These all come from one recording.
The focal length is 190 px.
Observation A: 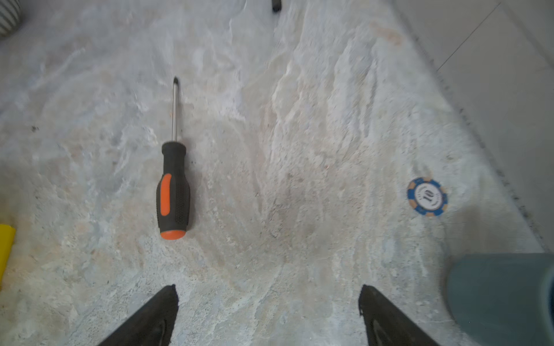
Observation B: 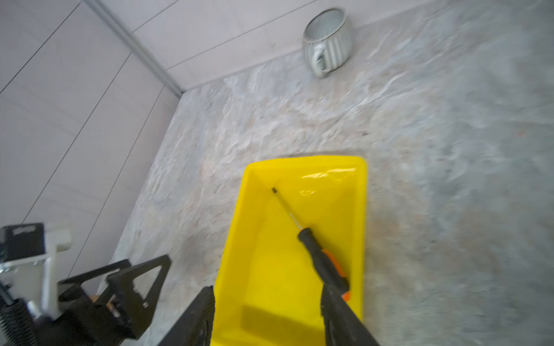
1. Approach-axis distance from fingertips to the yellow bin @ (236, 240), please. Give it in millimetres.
163 mm.
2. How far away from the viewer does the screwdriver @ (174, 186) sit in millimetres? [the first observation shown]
189 mm.
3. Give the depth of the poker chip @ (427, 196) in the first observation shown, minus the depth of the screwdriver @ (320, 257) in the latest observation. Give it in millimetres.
-59 mm.
